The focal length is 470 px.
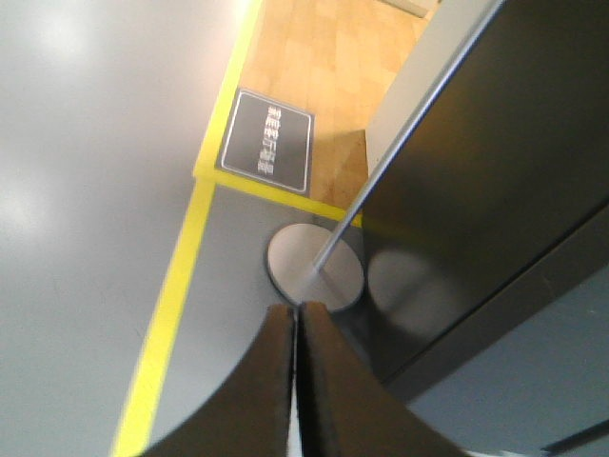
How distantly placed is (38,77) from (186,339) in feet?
3.155

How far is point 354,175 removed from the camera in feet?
5.212

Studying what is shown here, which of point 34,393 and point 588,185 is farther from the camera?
point 34,393

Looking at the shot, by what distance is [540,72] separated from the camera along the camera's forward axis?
0.803 m

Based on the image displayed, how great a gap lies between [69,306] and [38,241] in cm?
19.0

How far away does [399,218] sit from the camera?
1.188 metres

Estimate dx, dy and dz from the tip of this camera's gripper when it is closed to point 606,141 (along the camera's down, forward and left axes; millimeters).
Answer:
(-117, 496, -407)

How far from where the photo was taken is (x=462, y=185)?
93.8 centimetres

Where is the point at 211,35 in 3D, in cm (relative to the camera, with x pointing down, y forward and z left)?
(-68.6, 187.9, 32.7)

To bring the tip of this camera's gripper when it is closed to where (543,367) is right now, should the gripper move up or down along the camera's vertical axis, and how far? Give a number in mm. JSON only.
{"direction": "down", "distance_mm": 239}

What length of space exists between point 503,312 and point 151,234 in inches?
33.02

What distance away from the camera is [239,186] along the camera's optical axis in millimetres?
1397

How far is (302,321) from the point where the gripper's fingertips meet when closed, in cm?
1.9

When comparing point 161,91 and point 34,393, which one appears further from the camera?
point 161,91

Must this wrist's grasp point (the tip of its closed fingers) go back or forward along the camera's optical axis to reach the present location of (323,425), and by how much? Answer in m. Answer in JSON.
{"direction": "back", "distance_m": 0.047}

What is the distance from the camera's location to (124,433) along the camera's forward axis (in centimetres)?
90.0

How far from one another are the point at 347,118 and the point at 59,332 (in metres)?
1.226

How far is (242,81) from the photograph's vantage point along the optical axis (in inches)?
68.59

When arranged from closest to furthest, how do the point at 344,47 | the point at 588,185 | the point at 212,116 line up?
1. the point at 588,185
2. the point at 212,116
3. the point at 344,47

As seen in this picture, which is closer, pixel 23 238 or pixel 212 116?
pixel 23 238

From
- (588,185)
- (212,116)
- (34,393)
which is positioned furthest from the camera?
(212,116)

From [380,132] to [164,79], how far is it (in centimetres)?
77.3

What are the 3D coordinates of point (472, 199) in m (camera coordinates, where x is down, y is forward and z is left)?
(-0.016, 0.888, -0.336)

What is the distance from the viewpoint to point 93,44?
1.628 meters

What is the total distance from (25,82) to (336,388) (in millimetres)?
1620

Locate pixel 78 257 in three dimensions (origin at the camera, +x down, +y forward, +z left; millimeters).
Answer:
(117, 1104, 503)

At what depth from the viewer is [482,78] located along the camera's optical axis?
98.7cm
